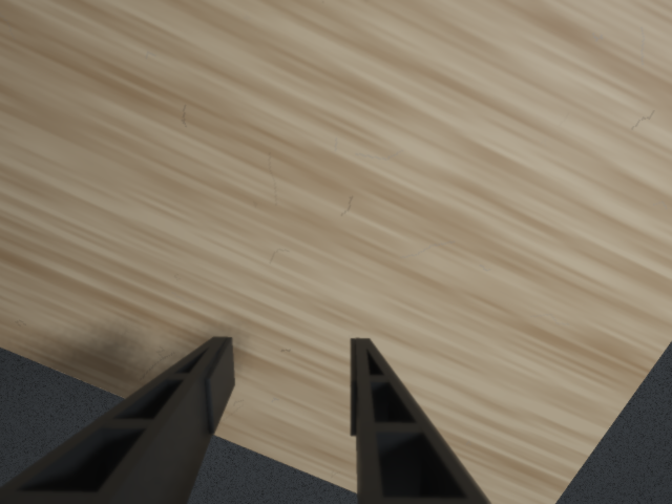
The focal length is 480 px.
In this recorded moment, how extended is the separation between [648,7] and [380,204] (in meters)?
0.119

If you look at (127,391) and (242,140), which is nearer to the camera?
(242,140)

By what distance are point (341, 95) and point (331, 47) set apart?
17 mm

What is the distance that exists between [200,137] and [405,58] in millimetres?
86

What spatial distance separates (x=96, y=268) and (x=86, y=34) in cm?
9.4

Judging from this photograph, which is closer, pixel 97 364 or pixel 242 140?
pixel 242 140

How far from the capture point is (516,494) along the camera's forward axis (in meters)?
0.228

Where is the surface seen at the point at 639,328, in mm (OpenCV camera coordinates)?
(130, 33, 204)

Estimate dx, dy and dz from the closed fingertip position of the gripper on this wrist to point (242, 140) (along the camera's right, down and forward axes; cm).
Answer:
(-2.5, -7.7, 5.1)

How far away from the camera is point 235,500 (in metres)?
1.240

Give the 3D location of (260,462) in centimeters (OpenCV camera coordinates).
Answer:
(-19.0, 53.4, 120.6)

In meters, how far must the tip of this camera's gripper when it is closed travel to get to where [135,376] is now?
0.116

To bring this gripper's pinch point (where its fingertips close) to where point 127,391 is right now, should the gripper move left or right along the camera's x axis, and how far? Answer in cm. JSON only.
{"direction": "left", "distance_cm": 8.4}

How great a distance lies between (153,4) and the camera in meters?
0.178

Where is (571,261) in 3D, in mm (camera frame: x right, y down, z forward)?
(98, 4, 198)

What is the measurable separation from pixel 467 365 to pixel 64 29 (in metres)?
0.214

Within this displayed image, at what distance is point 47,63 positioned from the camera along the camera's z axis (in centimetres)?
18.5

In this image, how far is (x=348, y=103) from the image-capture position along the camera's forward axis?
7.27 inches

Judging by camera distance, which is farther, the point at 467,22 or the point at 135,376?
the point at 135,376

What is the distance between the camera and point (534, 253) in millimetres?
197

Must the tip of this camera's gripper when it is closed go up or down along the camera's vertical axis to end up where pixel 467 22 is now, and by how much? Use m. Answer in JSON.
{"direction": "up", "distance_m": 0.117}

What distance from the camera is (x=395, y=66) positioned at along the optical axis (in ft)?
0.593

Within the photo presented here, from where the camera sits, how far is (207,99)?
0.611 feet

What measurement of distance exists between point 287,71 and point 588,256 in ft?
0.469

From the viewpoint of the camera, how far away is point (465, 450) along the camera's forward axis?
22.3cm
